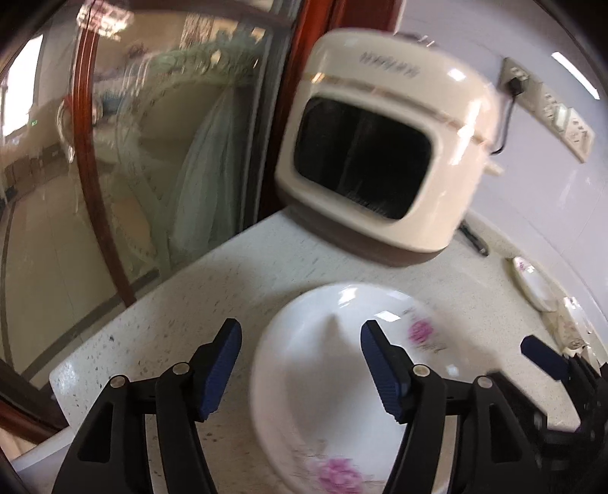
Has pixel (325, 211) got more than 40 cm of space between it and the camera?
No.

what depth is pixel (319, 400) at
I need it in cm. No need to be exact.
11 cm.

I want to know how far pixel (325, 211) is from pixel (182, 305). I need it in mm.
120 mm.

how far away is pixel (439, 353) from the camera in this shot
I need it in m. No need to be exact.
0.14 m.

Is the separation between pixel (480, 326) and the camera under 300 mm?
Yes.

